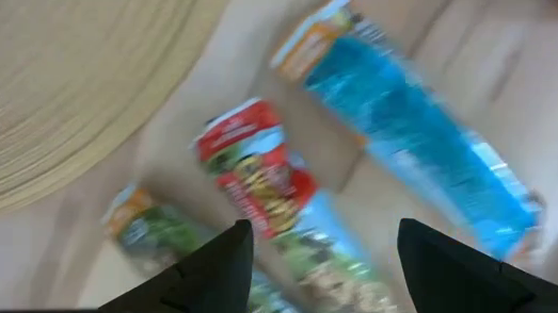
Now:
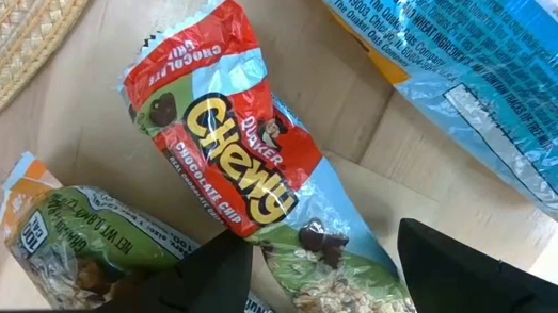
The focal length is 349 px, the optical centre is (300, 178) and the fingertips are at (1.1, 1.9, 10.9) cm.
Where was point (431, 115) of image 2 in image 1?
[387, 165]
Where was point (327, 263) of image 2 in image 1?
[321, 257]
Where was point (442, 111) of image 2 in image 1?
[393, 163]
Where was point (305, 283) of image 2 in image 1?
[305, 271]
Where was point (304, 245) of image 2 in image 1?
[306, 245]
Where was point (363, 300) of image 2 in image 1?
[345, 283]
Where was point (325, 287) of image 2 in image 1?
[319, 274]
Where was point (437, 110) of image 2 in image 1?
[390, 162]
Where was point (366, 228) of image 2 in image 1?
[346, 234]
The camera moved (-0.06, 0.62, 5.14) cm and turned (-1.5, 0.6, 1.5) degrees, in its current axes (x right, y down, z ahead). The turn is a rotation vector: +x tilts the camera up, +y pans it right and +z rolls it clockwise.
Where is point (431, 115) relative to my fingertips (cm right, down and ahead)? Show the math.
In image 1: (387, 165)
Lens distortion: small
With the camera's turn undone = (387, 165) rotated by (1.5, -0.6, -1.5) degrees = (383, 154)
Disparity in x = 383 - 431 = -48 px
Pixels from centre = 383 - 300 = 83 px
Depth = (focal length · move right - pixels from centre · move ahead) / disparity = (349 · (-0.06) - 83 · 5.14) / (-48) = (-20.94 - 426.62) / (-48) = -447.56 / (-48) = 9.3 cm
Right of the camera = (x - centre x) · depth / focal length = (431 - 300) · 9.3 / 349 = 3.5 cm
Down from the camera = (y - centre y) · depth / focal length = (115 - 178) · 9.3 / 349 = -1.7 cm
From the fingertips = (right, down, depth) - fingertips = (3.5, -1.7, 9.3) - (1.1, 1.9, 10.9) = (2.4, -3.6, -1.6) cm
Is that point where the fingertips would close? no
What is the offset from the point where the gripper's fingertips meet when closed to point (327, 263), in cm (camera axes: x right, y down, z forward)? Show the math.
In image 1: (321, 257)
Lens distortion: small
With the camera's turn undone = (321, 257) rotated by (1.5, -0.6, -1.5) degrees = (319, 247)
Disparity in y = 247 - 263 = -16 px
Pixels from centre = 247 - 178 = 69 px
Depth = (focal length · move down - pixels from centre · move ahead) / disparity = (349 · 0.62 - 69 · 5.14) / (-16) = (216.38 - 354.66) / (-16) = -138.28 / (-16) = 8.6 cm
Right of the camera = (x - centre x) · depth / focal length = (327 - 300) · 8.6 / 349 = 0.7 cm
Down from the camera = (y - centre y) · depth / focal length = (263 - 178) · 8.6 / 349 = 2.1 cm
From the fingertips = (right, down, depth) - fingertips = (0.7, 2.1, 8.6) - (1.1, 1.9, 10.9) = (-0.4, 0.2, -2.3) cm
Is that point where the fingertips would close? yes
